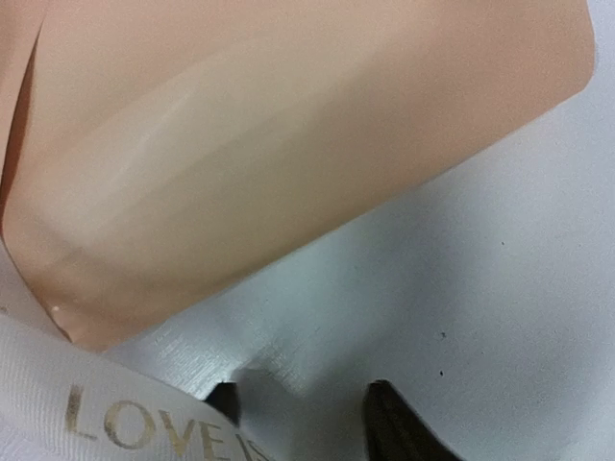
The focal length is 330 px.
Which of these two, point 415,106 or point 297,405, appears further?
point 415,106

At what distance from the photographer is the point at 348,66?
0.119 m

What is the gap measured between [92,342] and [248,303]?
0.062 m

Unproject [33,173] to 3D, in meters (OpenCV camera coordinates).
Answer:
(-0.126, -0.027, 0.119)

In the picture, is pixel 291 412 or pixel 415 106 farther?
pixel 415 106

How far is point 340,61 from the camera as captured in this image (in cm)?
11.9

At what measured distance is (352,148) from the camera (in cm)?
11.4

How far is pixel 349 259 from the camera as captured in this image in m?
0.107

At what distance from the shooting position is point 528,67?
124 millimetres

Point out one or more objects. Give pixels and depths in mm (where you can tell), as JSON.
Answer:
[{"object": "paper", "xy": [289, 144], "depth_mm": 114}, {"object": "lettered ribbon", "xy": [107, 418]}]

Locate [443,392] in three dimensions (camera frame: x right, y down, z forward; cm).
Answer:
(4.8, 5.4, 9.4)

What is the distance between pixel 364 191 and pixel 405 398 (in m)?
0.071

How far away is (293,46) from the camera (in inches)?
4.73

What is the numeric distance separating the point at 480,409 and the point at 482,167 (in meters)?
0.090

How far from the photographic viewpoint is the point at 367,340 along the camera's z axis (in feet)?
0.328

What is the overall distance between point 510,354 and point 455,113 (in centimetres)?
9.5

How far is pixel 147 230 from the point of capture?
10.9 cm
